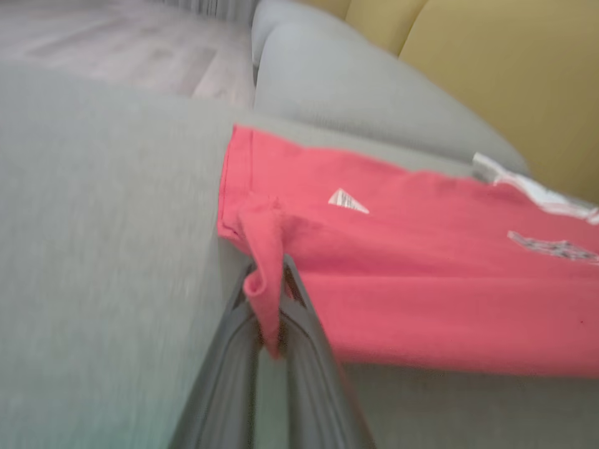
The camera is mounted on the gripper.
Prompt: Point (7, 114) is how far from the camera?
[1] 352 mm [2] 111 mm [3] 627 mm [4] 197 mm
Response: 4

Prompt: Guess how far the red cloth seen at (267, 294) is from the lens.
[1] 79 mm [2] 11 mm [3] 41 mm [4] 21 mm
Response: 1

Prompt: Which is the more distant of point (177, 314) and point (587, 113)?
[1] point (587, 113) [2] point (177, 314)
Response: 1

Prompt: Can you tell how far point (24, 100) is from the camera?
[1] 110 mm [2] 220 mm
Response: 2

